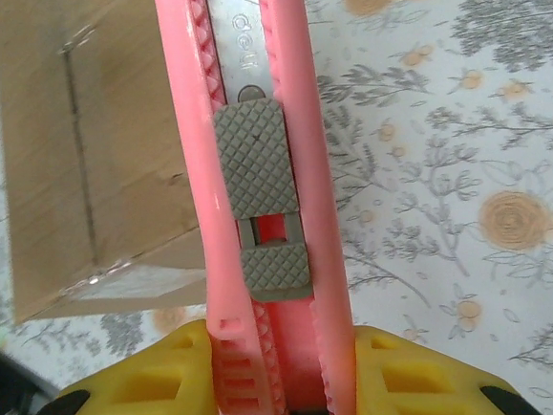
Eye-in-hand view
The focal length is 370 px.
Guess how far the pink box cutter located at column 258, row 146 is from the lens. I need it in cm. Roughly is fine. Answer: 7 cm.
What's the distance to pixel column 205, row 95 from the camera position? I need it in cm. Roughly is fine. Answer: 7 cm.
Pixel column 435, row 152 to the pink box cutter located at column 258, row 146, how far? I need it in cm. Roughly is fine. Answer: 24 cm.
